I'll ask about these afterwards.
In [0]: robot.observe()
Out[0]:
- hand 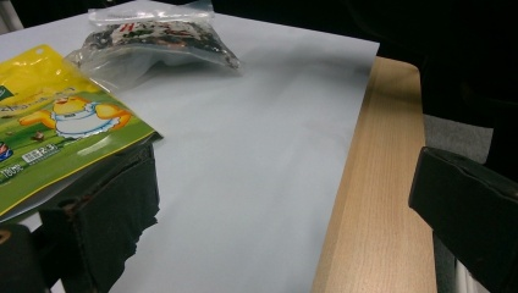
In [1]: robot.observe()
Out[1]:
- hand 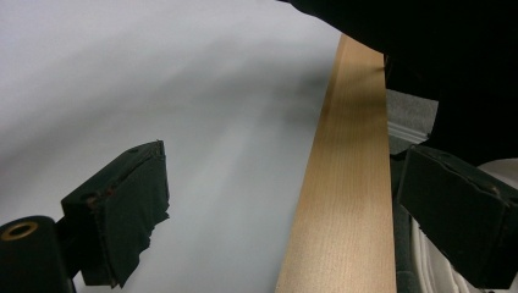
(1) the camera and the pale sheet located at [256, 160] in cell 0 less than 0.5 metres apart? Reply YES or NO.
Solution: YES
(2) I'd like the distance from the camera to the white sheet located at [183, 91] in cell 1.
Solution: approximately 0.249 metres
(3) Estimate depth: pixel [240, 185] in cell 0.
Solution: approximately 0.196 metres
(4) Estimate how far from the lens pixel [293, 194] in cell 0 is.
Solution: approximately 0.193 metres
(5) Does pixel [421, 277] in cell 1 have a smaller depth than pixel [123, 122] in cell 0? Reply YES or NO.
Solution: YES
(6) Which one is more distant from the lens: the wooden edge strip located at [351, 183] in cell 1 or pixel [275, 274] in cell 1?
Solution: the wooden edge strip located at [351, 183] in cell 1
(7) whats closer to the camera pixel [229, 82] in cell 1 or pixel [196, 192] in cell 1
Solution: pixel [196, 192] in cell 1
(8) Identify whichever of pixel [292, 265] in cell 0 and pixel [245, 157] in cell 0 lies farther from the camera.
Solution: pixel [245, 157] in cell 0
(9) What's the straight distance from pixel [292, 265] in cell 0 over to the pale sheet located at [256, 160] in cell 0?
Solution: approximately 0.088 metres
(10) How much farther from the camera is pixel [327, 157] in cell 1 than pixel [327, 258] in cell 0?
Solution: 0.064 metres
